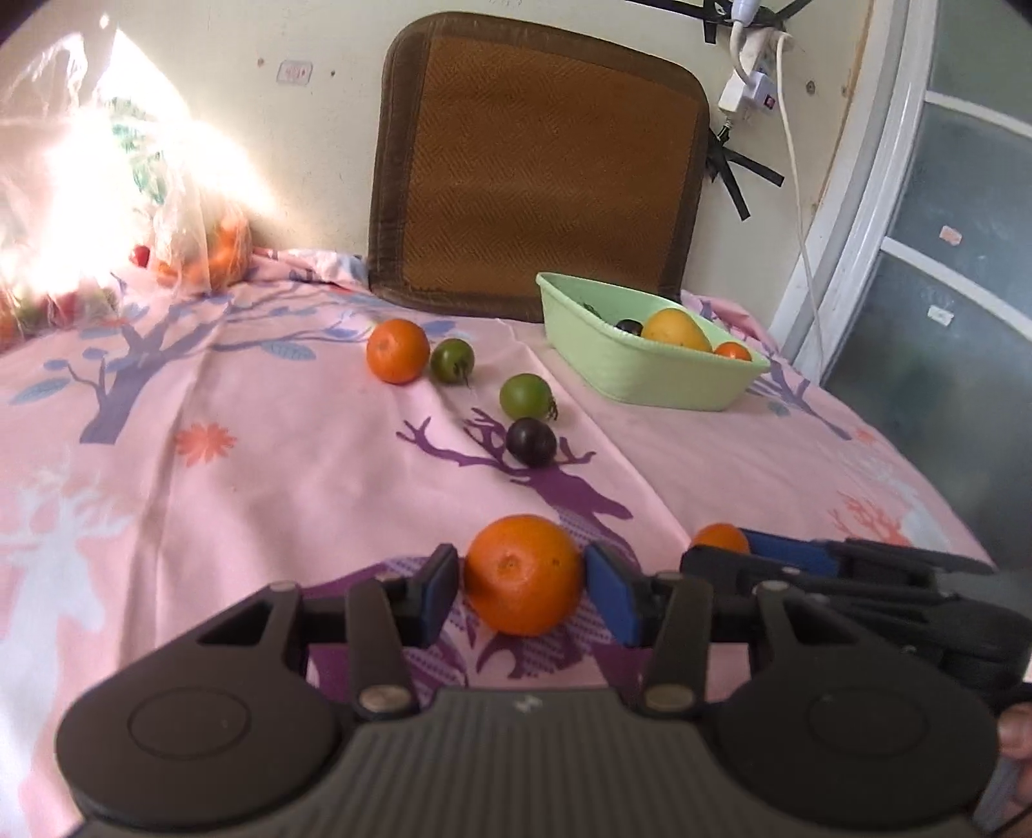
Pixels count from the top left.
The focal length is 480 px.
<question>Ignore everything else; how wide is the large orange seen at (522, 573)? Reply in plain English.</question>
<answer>The large orange seen at (522, 573) has a width of 0.036 m.</answer>
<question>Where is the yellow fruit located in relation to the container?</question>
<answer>The yellow fruit is in the light green container.</answer>
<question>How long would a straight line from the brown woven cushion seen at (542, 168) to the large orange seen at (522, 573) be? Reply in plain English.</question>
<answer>The large orange seen at (522, 573) lies at a distance from the brown woven cushion seen at (542, 168) of about 0.458 m.</answer>
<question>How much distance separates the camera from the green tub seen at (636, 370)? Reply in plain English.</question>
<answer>The camera is separated from the green tub seen at (636, 370) by 0.319 m.</answer>
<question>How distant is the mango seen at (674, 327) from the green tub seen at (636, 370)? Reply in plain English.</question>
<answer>Going straight from the green tub seen at (636, 370) to the mango seen at (674, 327) covers 0.075 m.</answer>
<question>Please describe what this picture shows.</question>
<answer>A gripper is positioned around an orange fruit on a table with a pink patterned cloth, with other small fruits, a light green container and a brown woven panel beyond it.</answer>
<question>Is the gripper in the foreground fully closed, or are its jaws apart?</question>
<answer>Partly open, around a fruit</answer>
